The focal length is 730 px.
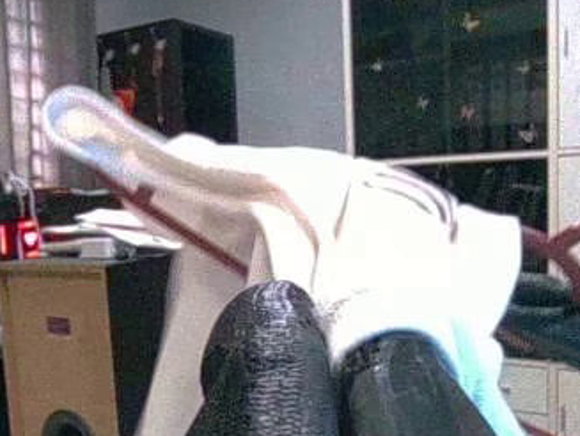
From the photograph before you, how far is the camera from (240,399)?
0.07 m

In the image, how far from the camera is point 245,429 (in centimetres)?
6.4

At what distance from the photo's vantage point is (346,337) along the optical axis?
7.8 cm

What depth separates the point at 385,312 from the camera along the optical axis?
8.0 cm

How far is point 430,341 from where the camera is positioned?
7.6 cm
